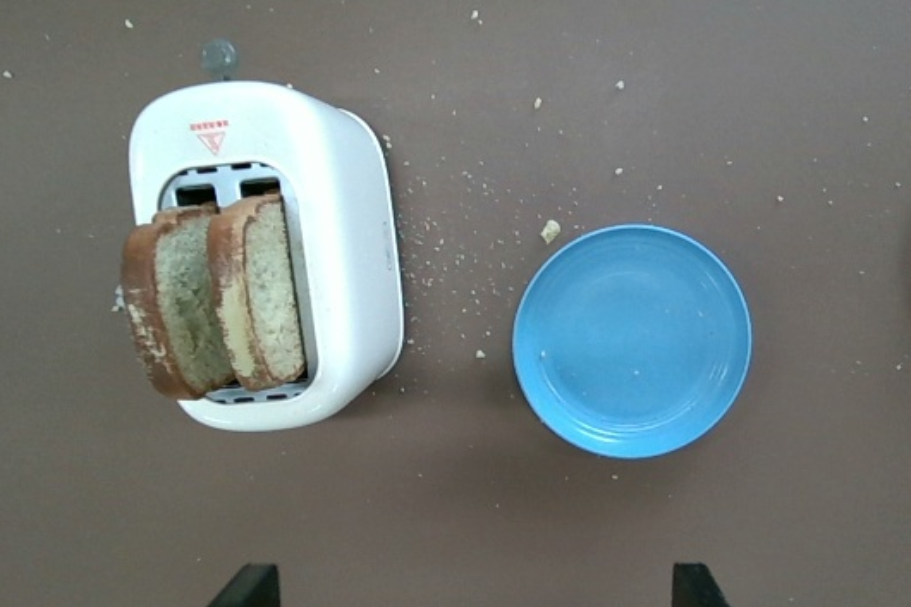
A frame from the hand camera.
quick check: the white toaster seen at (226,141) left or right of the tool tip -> Left.
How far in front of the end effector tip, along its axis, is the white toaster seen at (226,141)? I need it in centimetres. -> About 25.1 centimetres.
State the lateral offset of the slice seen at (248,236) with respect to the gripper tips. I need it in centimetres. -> 13.3 centimetres to the left.
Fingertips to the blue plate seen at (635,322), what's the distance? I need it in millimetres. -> About 424 millimetres.
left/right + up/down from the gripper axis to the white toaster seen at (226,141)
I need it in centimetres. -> 16.8 centimetres to the left, 15.2 centimetres up.
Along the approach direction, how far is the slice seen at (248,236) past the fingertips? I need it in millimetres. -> About 195 millimetres.
